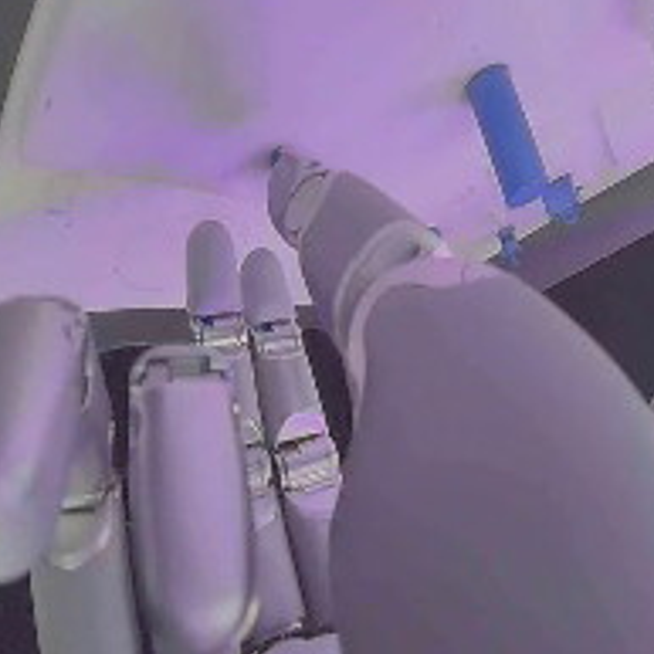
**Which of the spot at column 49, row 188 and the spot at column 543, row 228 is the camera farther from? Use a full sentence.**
Between the spot at column 49, row 188 and the spot at column 543, row 228, the greater distance from the camera belongs to the spot at column 543, row 228.

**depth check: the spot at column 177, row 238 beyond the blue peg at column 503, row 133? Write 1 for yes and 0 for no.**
1

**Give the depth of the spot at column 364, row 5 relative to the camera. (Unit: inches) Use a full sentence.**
In this image, the depth of the spot at column 364, row 5 is roughly 4.7 inches.

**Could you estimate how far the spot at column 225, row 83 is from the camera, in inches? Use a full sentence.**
The photo places the spot at column 225, row 83 at a depth of 5.1 inches.

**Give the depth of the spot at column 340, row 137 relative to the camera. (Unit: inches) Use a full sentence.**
The range from the camera to the spot at column 340, row 137 is 6.8 inches.

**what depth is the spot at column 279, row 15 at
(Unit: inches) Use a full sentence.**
The camera is separated from the spot at column 279, row 15 by 4.5 inches.

